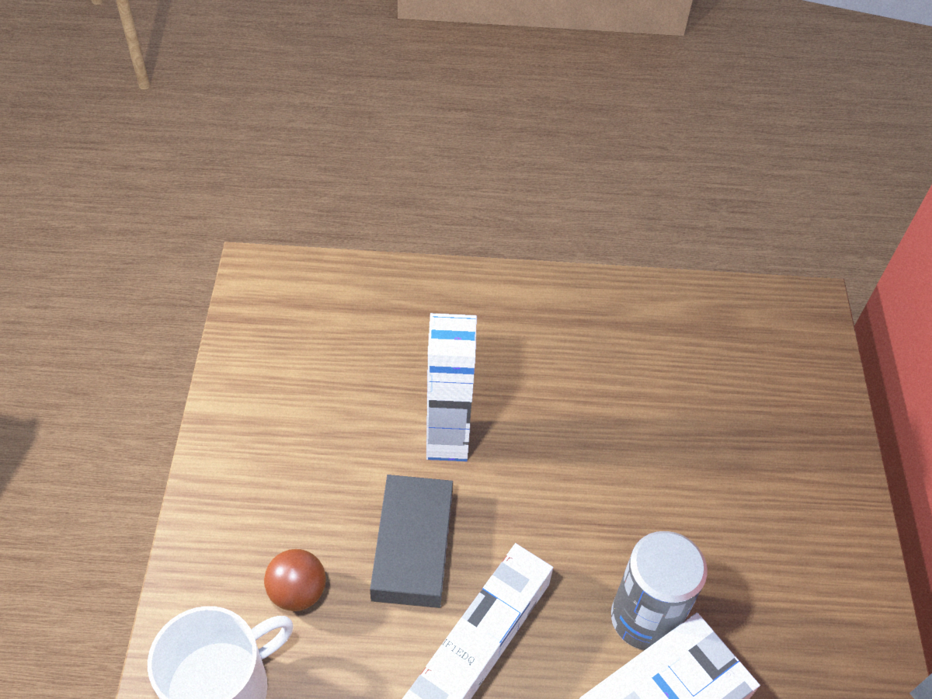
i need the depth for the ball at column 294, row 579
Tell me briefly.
It's about 0.96 metres away.
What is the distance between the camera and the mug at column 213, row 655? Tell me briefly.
0.97 metres.
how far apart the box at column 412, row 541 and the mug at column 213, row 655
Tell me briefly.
The distance is about 0.21 metres.
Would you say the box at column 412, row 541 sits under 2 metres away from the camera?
yep
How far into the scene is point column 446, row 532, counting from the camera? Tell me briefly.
1.03 metres, roughly.
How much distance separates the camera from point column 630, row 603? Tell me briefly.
0.94 metres.
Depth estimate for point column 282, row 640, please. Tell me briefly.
Roughly 0.96 metres.
